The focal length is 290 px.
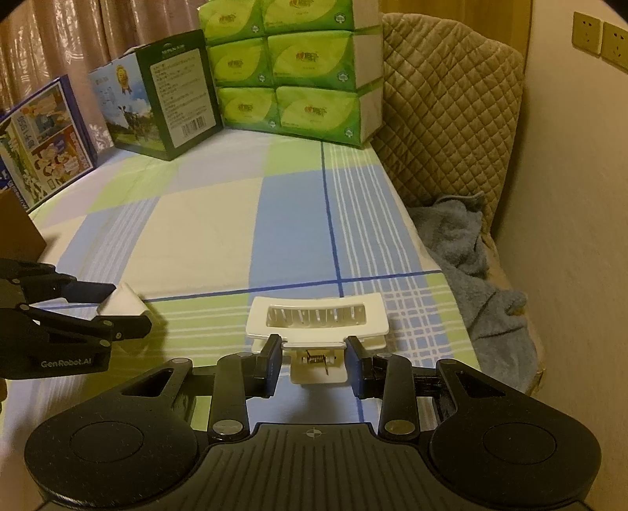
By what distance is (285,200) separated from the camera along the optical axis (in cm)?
31.7

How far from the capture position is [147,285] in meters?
0.254

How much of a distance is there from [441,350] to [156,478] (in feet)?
0.648

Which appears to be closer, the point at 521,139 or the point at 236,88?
the point at 236,88

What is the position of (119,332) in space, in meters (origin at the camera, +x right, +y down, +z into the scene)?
(-0.134, 0.043, 0.168)

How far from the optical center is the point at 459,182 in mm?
602

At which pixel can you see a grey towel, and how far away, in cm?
(467, 260), 57.2 cm

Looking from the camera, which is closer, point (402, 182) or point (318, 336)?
point (318, 336)

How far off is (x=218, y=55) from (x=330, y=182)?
0.975 feet

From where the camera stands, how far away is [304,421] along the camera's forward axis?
0.170 meters

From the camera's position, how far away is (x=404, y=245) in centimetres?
26.1

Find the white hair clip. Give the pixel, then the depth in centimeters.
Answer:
[318, 326], 16.4 centimeters

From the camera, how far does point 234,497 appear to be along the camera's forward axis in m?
0.037

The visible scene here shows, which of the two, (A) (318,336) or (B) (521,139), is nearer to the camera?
(A) (318,336)

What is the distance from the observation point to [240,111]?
1.400 feet

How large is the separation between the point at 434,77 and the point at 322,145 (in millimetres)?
297

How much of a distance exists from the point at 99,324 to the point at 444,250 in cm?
59.4

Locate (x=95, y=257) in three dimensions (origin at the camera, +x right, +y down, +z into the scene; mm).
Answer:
(-267, -17, 288)

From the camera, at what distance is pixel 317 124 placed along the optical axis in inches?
14.97
